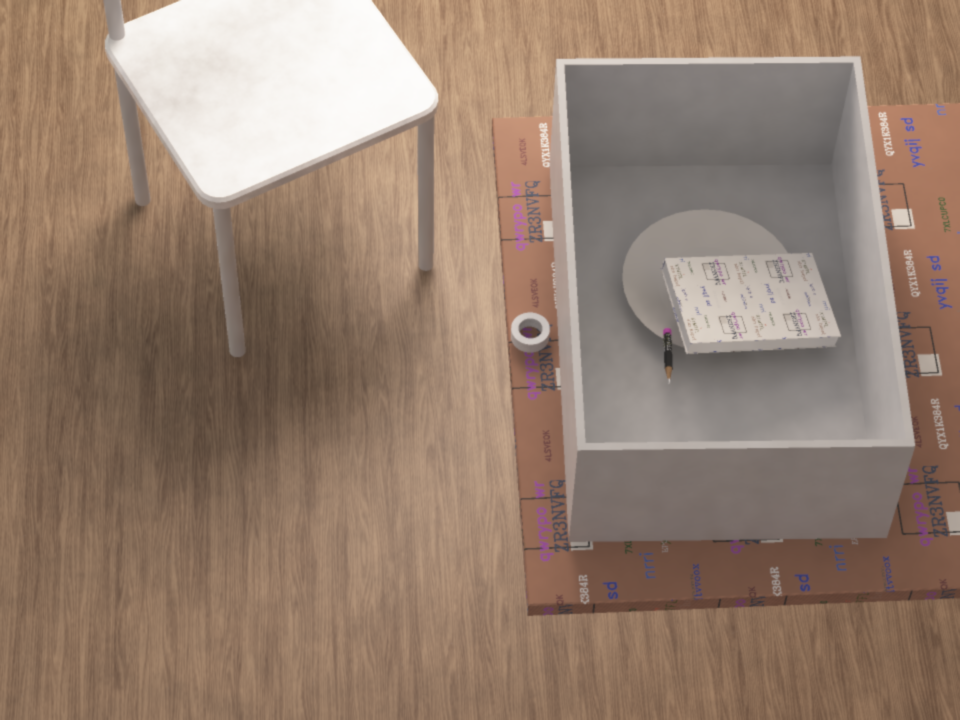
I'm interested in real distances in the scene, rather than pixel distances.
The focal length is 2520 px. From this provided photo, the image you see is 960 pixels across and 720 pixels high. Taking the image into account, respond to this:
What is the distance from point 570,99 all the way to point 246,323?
126.2 cm

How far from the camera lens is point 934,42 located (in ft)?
15.90

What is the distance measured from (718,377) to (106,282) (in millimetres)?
1571

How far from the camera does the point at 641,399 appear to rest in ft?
10.70

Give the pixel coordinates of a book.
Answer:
(749,303)

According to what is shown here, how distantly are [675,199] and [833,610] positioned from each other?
1.01m

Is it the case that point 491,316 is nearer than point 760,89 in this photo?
No

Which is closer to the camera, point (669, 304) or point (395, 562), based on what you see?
point (669, 304)

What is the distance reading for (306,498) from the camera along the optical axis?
4262 mm

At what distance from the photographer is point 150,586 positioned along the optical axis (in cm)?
416.4

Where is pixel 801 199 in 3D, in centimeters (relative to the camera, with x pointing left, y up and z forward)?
(-44.0, 22.0, 344.7)

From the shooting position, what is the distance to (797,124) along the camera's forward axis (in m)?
3.41

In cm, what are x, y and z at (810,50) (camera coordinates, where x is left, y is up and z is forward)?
(-63.4, 59.4, 483.0)

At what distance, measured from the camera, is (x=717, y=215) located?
3403 millimetres

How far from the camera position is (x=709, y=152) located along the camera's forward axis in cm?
345.2

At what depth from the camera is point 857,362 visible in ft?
10.81

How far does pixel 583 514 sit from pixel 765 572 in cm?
24.3

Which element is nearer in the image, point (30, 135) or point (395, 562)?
point (395, 562)
